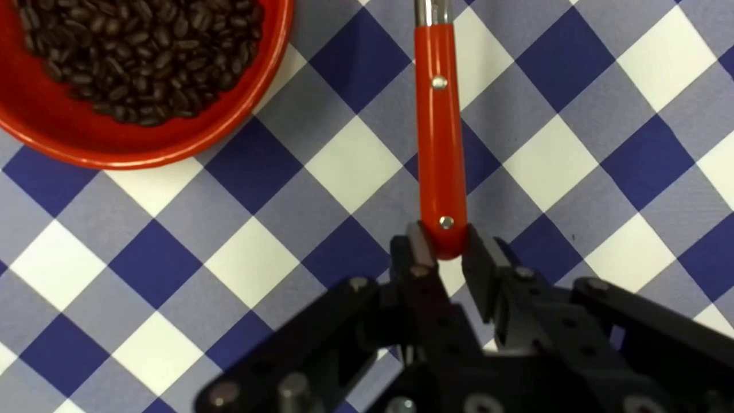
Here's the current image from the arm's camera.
What's the camera's distance to the bowl located at (144, 150) (mm)? Roughly is fine. Answer: 199 mm
At what distance from the camera does the point at (457, 389) appear (mm)? Roughly is fine. Answer: 76 mm
How far does the camera sit from the point at (130, 182) (mm)? Roughly is fine. Answer: 250 mm
How far is the point at (319, 50) from me, looking through this camera (mm)? Roughly is fine. Answer: 238 mm
Estimate how far from the lens the point at (332, 169) is. I need it in mm. Roughly is fine. Answer: 250 mm
Compute the depth of the point at (576, 96) in camera coordinates. I need it in mm. Roughly is fine. Answer: 245 mm
